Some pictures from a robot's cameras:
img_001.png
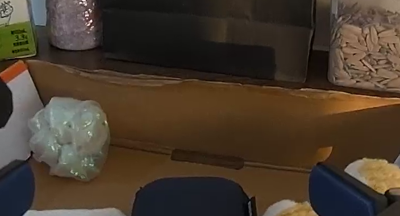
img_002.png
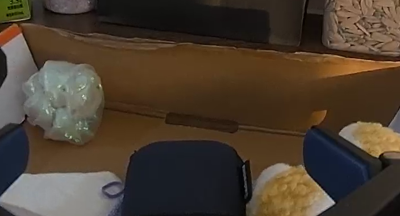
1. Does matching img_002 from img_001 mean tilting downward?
Yes.
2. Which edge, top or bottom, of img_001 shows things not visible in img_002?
Top.
